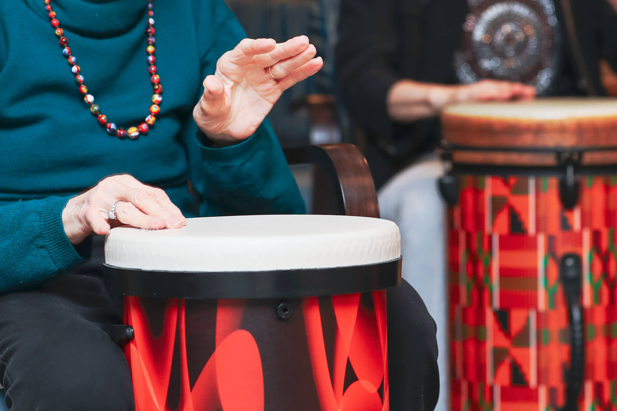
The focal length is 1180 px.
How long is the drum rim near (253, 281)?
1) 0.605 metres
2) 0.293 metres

2) 0.293 metres

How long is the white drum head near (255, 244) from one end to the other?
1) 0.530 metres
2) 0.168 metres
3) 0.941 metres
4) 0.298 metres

4) 0.298 metres

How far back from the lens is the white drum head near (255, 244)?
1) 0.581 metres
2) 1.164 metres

2) 1.164 metres

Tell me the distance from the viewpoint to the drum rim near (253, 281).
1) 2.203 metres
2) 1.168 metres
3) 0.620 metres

2) 1.168 metres

